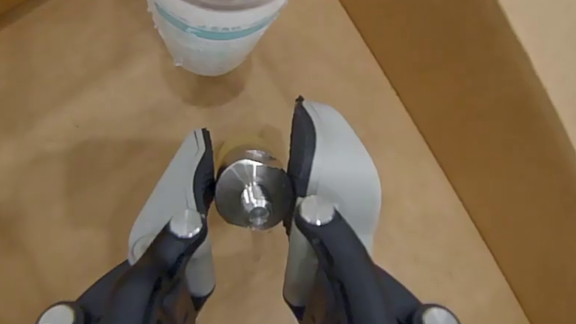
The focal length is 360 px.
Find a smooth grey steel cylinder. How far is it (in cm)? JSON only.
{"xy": [251, 192], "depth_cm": 10.4}
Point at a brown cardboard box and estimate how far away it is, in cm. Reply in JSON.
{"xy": [481, 13], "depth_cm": 11.0}
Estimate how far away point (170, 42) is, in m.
0.12
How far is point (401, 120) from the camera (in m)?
0.17
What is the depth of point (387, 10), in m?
0.14
